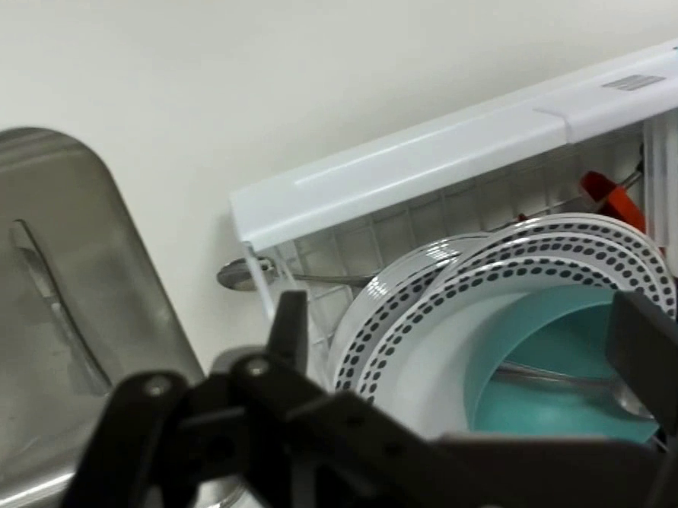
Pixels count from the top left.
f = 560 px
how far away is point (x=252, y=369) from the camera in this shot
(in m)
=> 0.11 m
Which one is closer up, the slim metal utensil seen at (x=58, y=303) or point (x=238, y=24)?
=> Point (x=238, y=24)
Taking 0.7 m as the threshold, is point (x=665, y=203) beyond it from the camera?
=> No
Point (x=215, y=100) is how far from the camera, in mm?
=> 411 mm
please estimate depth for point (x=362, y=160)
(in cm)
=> 39 cm
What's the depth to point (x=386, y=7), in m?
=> 0.42 m
